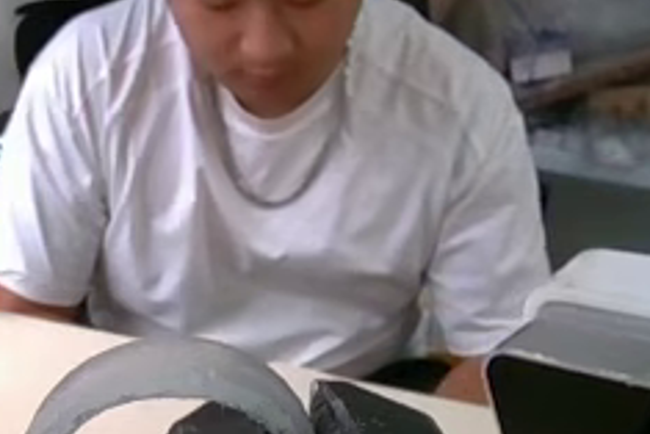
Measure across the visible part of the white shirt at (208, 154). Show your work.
True size ≈ 48.7 cm
Endpoints: (12, 118), (537, 215)
Apparent size = √((537 - 12)² + (215 - 118)²) = 534 px
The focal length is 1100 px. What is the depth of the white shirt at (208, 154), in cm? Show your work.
Depth = focal length · true size / apparent size = 1100 · 48.7 / 534 = 100.3 cm
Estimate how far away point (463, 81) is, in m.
0.96
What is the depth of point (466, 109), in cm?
95.5
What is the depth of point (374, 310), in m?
1.03
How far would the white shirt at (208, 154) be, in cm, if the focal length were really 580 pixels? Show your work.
Depth = focal length · true size / apparent size = 580 · 48.7 / 534 = 52.9 cm
